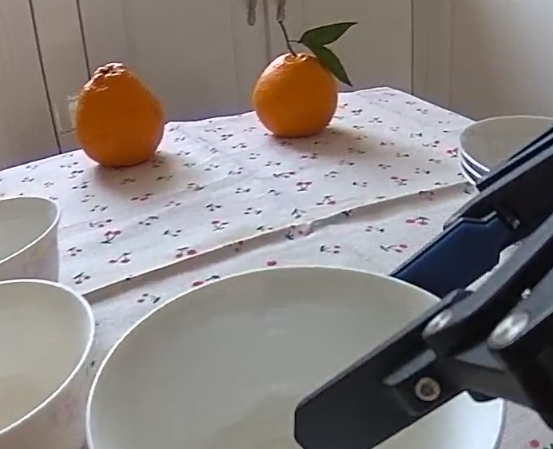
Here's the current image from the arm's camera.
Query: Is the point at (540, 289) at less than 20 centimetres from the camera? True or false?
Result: True
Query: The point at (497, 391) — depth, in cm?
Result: 9.0 centimetres
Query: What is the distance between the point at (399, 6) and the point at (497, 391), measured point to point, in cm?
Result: 140.3 centimetres
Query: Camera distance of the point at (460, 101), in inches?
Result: 51.8 inches
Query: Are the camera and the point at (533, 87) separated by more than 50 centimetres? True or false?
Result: True
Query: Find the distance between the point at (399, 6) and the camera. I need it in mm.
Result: 1351 millimetres
